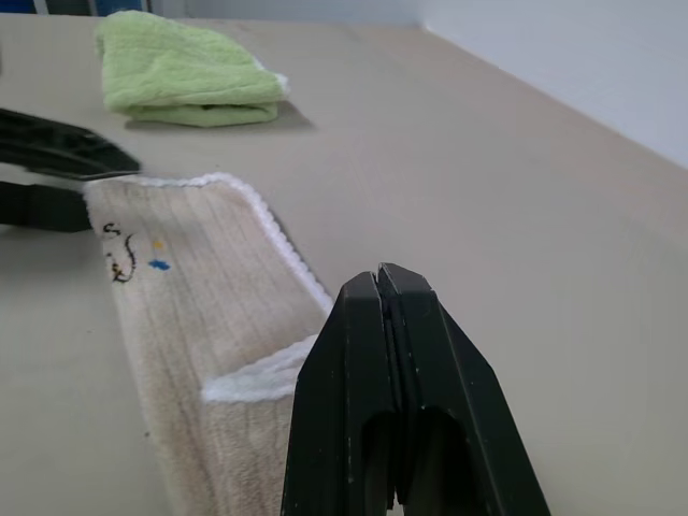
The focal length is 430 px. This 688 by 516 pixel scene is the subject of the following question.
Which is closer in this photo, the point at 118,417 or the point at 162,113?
the point at 118,417

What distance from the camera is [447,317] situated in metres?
0.07

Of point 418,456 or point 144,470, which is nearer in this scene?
point 418,456

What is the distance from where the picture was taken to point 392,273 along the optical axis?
0.09 meters

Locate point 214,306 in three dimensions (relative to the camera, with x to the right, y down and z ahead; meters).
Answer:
(-0.065, 0.026, 0.222)

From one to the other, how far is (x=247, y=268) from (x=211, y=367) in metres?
0.07

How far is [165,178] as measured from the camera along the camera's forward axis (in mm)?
307

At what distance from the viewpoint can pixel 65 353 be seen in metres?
0.20

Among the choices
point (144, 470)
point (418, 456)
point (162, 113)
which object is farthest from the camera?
point (162, 113)

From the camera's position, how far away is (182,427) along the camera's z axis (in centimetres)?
17.1

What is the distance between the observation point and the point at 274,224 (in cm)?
27.9

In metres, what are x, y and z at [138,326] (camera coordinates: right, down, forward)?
(-0.098, 0.034, 0.206)

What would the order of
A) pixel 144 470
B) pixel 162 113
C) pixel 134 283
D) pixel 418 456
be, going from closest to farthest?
pixel 418 456
pixel 144 470
pixel 134 283
pixel 162 113

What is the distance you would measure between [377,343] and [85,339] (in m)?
0.18

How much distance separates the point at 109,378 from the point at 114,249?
3.29 inches

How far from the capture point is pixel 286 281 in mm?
245

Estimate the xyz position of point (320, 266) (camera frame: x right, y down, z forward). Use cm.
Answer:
(-1.1, 0.5, 26.0)

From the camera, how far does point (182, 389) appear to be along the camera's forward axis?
183 mm

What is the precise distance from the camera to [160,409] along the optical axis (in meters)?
0.18

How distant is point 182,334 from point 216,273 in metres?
0.05

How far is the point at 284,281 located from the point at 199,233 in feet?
0.21

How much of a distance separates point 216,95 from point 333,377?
1.160ft

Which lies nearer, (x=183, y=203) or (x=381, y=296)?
(x=381, y=296)
